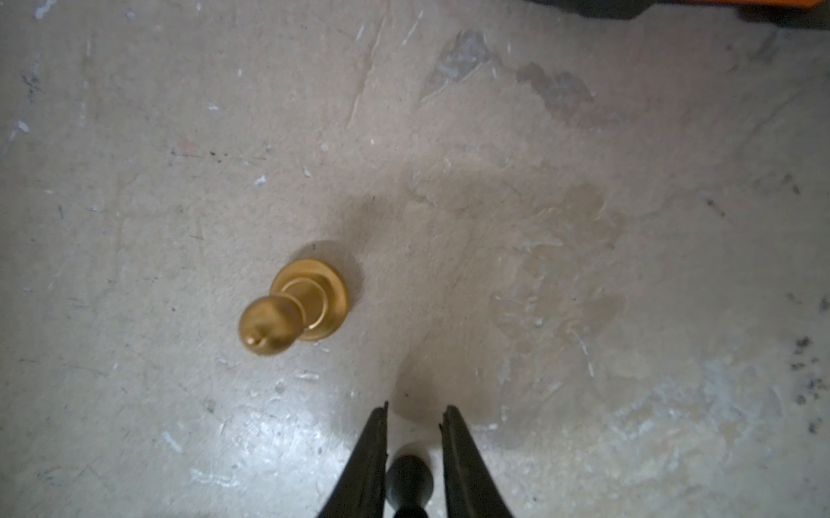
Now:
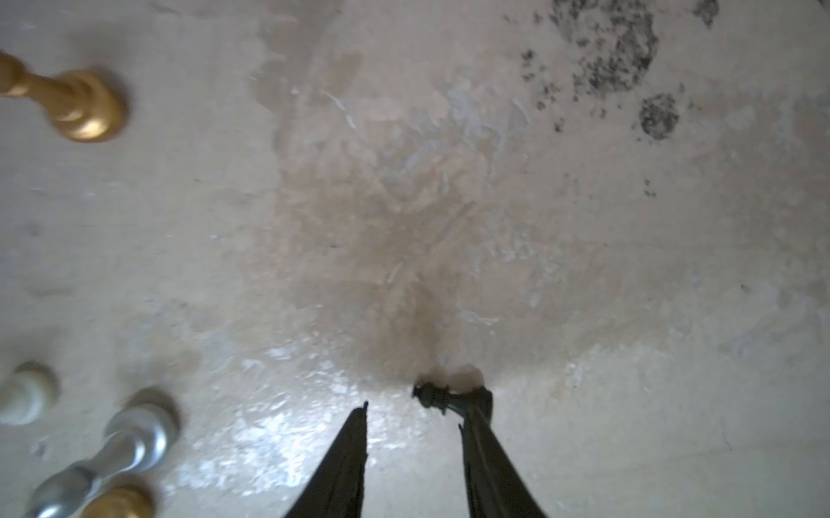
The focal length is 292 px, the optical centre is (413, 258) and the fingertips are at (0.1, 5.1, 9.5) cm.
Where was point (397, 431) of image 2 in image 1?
out of view
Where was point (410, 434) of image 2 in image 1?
out of view
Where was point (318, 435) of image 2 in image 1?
out of view
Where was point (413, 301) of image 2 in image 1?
out of view
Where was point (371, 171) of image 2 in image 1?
[598, 428]
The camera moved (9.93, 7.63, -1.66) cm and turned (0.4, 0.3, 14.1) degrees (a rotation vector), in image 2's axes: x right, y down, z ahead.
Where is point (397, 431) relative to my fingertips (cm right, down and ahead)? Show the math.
In image 1: out of view, so can't triangulate
Estimated depth ≈ 13.1 cm
Right of the camera ≈ -0.7 cm
Down from the camera ≈ 7.3 cm
Offset = (right, down, depth) - fingertips = (-0.7, 7.3, 13.1) - (0.1, 5.1, 9.5) = (-0.8, 2.2, 3.6) cm
Is that point where the fingertips would close? no
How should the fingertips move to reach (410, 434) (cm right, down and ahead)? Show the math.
In image 1: out of view, so can't triangulate
Estimated depth ≈ 13.1 cm
Right of the camera ≈ -0.1 cm
Down from the camera ≈ 7.4 cm
Offset = (right, down, depth) - fingertips = (-0.1, 7.4, 13.1) - (0.1, 5.1, 9.5) = (-0.2, 2.3, 3.6) cm
Is that point where the fingertips would close? no
